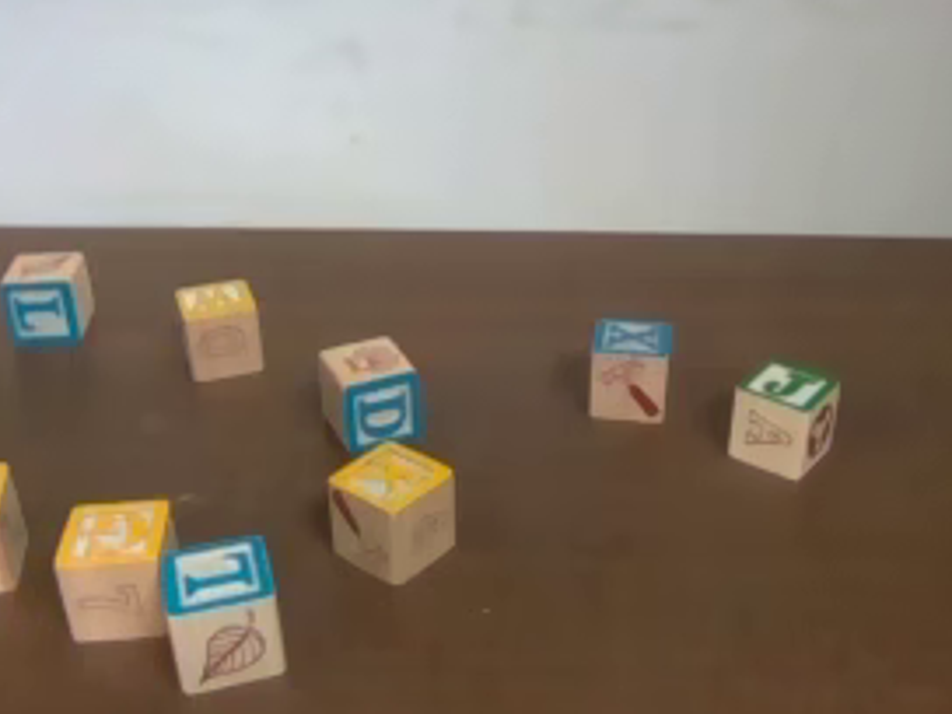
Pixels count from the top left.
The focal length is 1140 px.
Tell me if the plain-faced cube located at (792, 397) would slide into a 7.8cm opening without touching the sides.
yep
Estimate the distance between the camera and the plain-faced cube located at (792, 397). I need it in cm.
42.0
